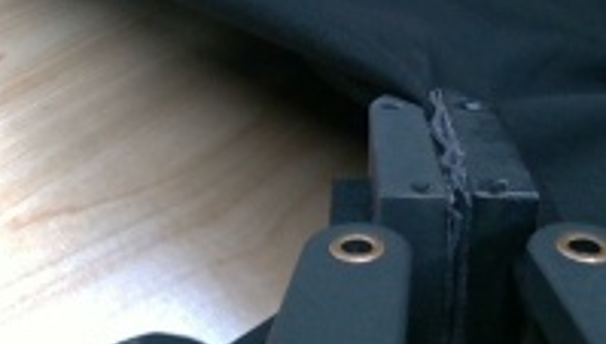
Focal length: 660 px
Give the range difference of the spot at pixel (74, 7) relative to the spot at pixel (452, 153). I need it in centimeters.

14.5

How far does the spot at pixel (558, 50) sit from the spot at pixel (272, 159) in centimeters?

11.5

What's the range from the camera to the spot at pixel (68, 187) in centimeters?

20.5

Would you say the spot at pixel (558, 50) lies more than 20 cm from where the camera is?

yep

Tell me the distance between the spot at pixel (68, 187) and the spot at pixel (74, 7). I need it in centimeters.

7.4

